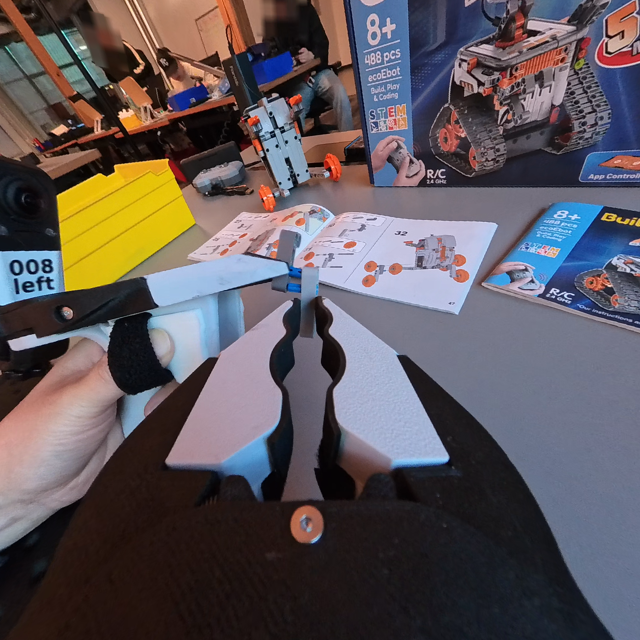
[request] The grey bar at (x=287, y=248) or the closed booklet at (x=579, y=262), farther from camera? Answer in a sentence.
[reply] Between the grey bar at (x=287, y=248) and the closed booklet at (x=579, y=262), the greater distance from the camera belongs to the closed booklet.
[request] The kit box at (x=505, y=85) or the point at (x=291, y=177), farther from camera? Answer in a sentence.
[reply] Between the kit box at (x=505, y=85) and the point at (x=291, y=177), the greater distance from the camera belongs to the point at (x=291, y=177).
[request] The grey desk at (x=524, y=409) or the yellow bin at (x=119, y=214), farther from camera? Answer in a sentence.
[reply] Between the grey desk at (x=524, y=409) and the yellow bin at (x=119, y=214), the greater distance from the camera belongs to the yellow bin.
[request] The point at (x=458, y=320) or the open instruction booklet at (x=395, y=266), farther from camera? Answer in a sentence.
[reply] Between the point at (x=458, y=320) and the open instruction booklet at (x=395, y=266), the greater distance from the camera belongs to the open instruction booklet at (x=395, y=266).
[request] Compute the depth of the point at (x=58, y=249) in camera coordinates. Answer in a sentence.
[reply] The point at (x=58, y=249) sits 18.2 centimeters from the camera.
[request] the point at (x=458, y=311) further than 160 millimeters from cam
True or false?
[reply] true
